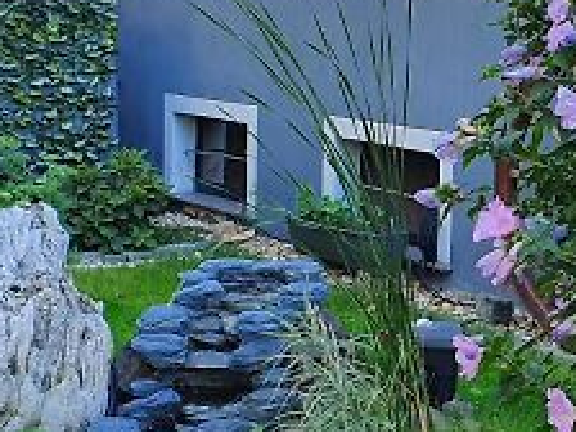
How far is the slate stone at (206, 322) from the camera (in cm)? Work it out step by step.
Edges: (190, 322), (223, 324)
Real size ≈ 11.4 cm
Size in the image = √((223 - 190)² + (324 - 322)²) = 33 px
Focal length ≈ 1520 px
Depth = focal length · real size / size in the image = 1520 · 11.4 / 33 = 525.1 cm
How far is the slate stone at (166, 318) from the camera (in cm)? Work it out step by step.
Edges: (138, 320), (190, 321)
Real size ≈ 17.3 cm
Size in the image = √((190 - 138)² + (321 - 320)²) = 52 px
Depth = focal length · real size / size in the image = 1520 · 17.3 / 52 = 505.7 cm
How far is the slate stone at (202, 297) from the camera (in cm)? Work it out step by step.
Edges: (173, 300), (225, 293)
Real size ≈ 18.1 cm
Size in the image = √((225 - 173)² + (300 - 293)²) = 52 px
Depth = focal length · real size / size in the image = 1520 · 18.1 / 52 = 529.1 cm
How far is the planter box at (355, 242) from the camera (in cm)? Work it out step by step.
Edges: (290, 239), (406, 255)
Real size ≈ 31.2 cm
Size in the image = √((406 - 290)² + (255 - 239)²) = 117 px
Depth = focal length · real size / size in the image = 1520 · 31.2 / 117 = 405.3 cm
